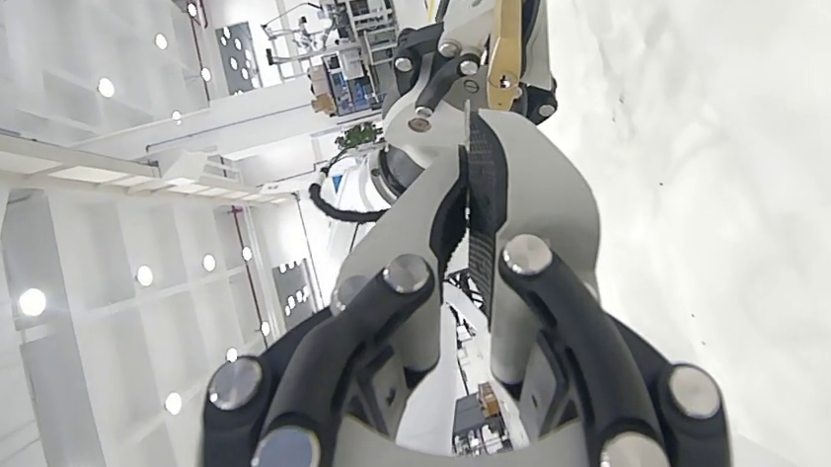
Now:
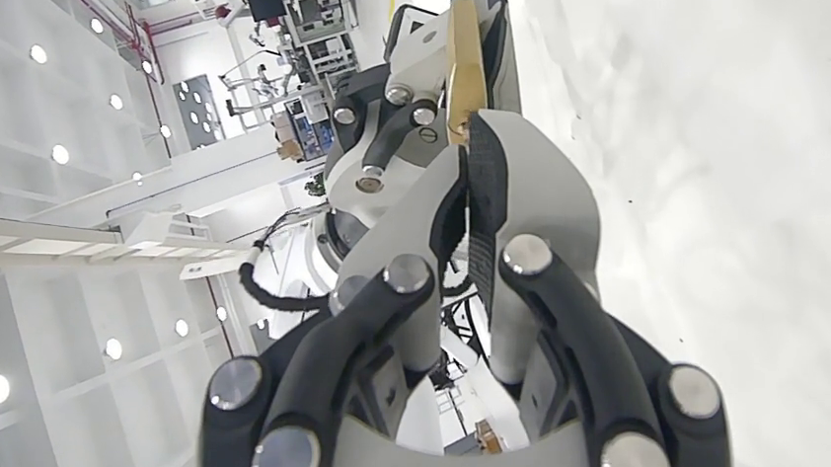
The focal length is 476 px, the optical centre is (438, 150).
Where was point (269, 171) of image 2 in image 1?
[302, 122]
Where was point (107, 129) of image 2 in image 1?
[151, 67]
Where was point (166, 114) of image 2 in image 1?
[207, 57]
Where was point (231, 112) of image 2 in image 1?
[270, 61]
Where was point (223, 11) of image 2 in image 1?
out of view
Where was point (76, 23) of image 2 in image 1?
out of view
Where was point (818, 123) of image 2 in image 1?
out of view
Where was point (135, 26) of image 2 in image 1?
out of view
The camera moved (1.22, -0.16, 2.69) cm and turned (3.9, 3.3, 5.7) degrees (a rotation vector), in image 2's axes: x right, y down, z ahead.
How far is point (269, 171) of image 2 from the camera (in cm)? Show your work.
Same point in image 1: (302, 122)
Lens distortion: small
With the camera's turn undone = (302, 122) rotated by (-3.9, -3.3, -5.7) degrees = (271, 169)
Shift in x = 271 − 269 = 2 px, too small to triangulate
Depth ≈ 495.5 cm
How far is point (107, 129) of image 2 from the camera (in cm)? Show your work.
Same point in image 1: (151, 67)
Lens distortion: too large to triangulate
Depth ≈ 478.3 cm
